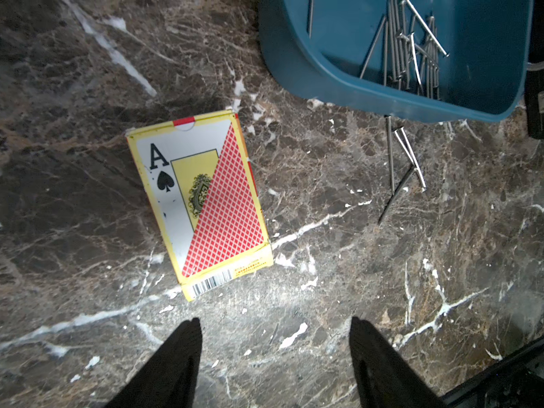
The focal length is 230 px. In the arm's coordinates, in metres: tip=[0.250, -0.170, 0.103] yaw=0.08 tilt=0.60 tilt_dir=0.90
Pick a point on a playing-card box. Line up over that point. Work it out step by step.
Playing-card box: pixel (190, 155)
Spot straight below the gripper: (233, 273)
Error right in the picture: about -0.026 m
Error up in the picture: about 0.074 m
Picture right, in the arm's axes = (cos(yaw), sin(yaw)) = (cos(0.08), sin(0.08)) = (0.997, 0.080)
Picture up, in the arm's axes = (-sin(yaw), cos(yaw)) = (-0.080, 0.997)
Move = error right * picture right + error up * picture up = -0.026 * (0.997, 0.080) + 0.074 * (-0.080, 0.997) = (-0.032, 0.072) m
Goal = tip + move = (0.250, -0.170) + (-0.032, 0.072) = (0.218, -0.098) m
Length of the move = sqrt((-0.032)^2 + 0.072^2) = 0.079 m
Lined up before moving (within 0.02 m)? 0.079 >= 0.02, so no
